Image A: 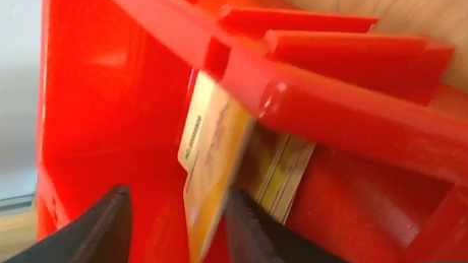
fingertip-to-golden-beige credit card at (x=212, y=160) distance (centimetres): 3.7
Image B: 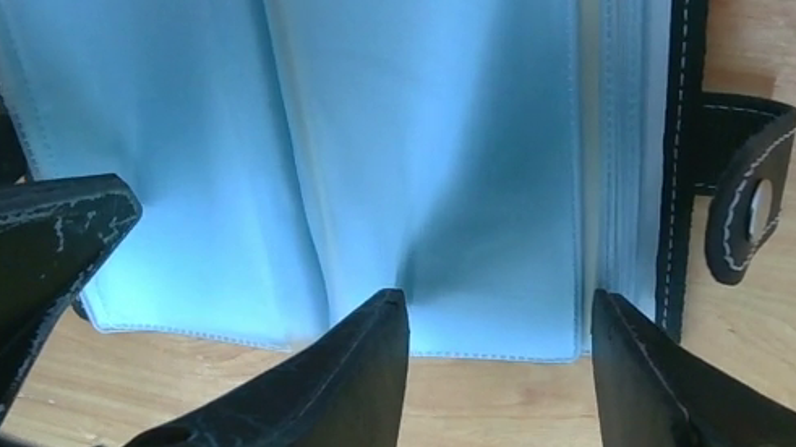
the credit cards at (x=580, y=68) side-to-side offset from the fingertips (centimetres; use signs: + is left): -2.1
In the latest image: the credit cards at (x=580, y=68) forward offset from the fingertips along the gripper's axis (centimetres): 2.3
